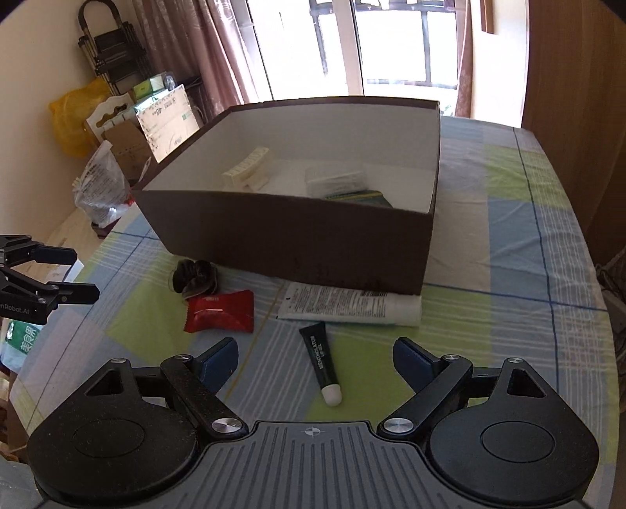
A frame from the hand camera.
Comparing the spot at [216, 91] with the spot at [136, 373], the object at greater depth is the spot at [216, 91].
Of the two, the spot at [245, 228] and the spot at [261, 488], the farther is the spot at [245, 228].
The distance from the camera to the spot at [241, 85] exceeds that to the spot at [454, 158] by 38.8 inches.
